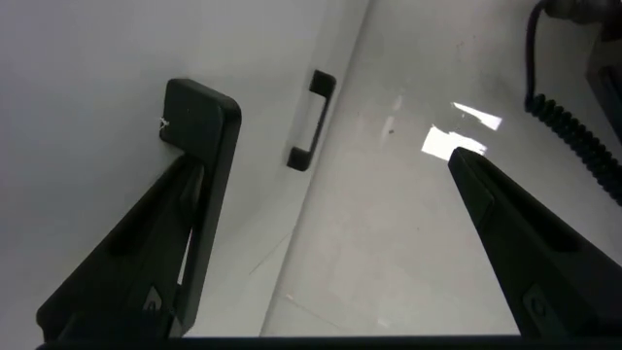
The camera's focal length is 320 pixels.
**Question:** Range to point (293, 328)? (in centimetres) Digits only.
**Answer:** 63.7

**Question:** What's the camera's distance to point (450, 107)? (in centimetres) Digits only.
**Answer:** 43.6

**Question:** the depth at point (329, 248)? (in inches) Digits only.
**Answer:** 21.8

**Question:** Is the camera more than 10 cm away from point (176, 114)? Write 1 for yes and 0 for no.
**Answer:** 1

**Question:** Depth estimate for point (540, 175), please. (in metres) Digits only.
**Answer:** 0.417

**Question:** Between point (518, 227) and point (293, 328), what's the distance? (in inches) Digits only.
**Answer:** 24.2

